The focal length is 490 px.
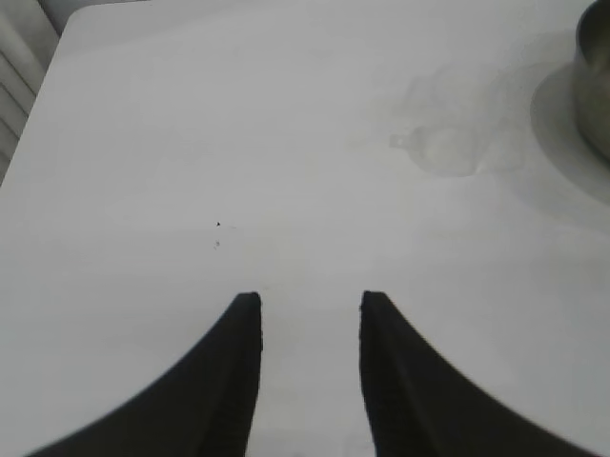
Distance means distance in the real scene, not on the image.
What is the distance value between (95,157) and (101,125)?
0.04 metres

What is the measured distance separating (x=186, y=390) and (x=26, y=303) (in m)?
0.28

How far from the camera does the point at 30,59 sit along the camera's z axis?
18.54 inches

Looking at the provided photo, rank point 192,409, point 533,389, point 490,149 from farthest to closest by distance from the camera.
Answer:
point 490,149 > point 533,389 > point 192,409

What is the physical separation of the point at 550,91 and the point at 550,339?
0.706 feet

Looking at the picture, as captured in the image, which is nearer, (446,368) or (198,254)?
(446,368)

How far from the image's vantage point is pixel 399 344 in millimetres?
94

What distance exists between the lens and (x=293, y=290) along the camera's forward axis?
0.31m

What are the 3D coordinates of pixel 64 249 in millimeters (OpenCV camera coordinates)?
(-166, 23, 333)

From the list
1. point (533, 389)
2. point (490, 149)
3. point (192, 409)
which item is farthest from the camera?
point (490, 149)

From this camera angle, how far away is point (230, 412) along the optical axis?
8.2 centimetres

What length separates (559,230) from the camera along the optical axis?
32.8cm

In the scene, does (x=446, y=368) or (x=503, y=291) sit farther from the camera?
(x=503, y=291)

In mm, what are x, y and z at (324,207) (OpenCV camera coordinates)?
(9, -6, 345)

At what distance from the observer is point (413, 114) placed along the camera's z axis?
1.290ft

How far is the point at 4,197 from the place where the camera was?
361 millimetres

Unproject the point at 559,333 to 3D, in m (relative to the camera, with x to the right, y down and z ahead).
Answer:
(0.144, 0.069, 0.288)

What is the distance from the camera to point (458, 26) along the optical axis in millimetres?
456

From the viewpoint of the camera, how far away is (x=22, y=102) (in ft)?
1.56

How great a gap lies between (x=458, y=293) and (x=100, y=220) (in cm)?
24.5

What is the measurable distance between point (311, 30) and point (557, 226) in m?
0.28

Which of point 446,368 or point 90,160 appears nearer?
point 446,368

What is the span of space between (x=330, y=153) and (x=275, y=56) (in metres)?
0.12
